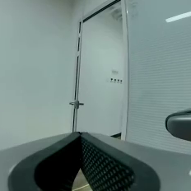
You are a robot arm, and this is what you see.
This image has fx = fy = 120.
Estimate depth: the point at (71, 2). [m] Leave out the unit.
1.91
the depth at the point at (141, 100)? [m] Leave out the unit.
1.11
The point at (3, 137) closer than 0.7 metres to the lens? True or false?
false
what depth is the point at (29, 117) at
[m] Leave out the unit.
1.55
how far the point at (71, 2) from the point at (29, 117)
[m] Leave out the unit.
2.14
